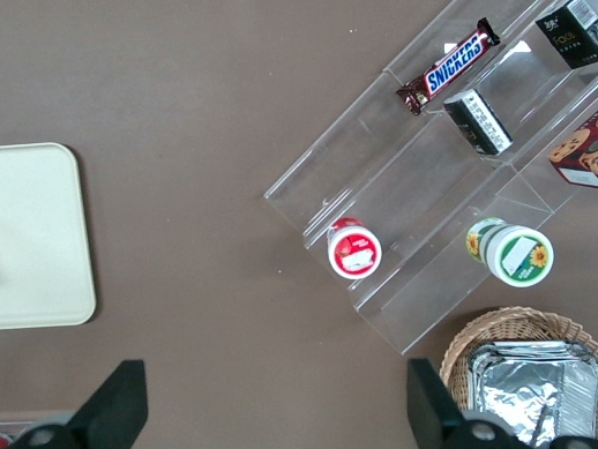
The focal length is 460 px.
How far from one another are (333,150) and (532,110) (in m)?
0.262

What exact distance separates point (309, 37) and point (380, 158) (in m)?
0.183

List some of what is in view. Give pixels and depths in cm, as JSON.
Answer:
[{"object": "tray", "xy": [24, 232], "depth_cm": 64.5}]

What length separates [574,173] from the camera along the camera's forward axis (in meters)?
0.448

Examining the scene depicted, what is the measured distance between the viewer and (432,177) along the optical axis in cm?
61.4

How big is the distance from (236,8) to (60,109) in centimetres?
26.7

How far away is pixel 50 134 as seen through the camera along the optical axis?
0.616 m

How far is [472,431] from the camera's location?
101 mm

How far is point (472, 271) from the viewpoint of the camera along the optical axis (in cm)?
58.5

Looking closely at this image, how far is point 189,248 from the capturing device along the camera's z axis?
64.2 centimetres

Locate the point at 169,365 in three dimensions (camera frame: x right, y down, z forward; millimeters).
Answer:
(-186, 202, 674)

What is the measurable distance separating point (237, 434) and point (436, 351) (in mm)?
317

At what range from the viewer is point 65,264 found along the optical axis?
0.648 metres

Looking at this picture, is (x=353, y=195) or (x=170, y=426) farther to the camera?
(x=170, y=426)

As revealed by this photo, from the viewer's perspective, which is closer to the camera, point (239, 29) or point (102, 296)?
point (239, 29)

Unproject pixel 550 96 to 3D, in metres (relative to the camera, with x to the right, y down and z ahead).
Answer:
(0.322, -0.164, 0.577)

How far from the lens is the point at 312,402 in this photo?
0.679 m

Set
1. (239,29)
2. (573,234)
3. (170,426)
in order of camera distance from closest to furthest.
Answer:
(239,29) < (573,234) < (170,426)
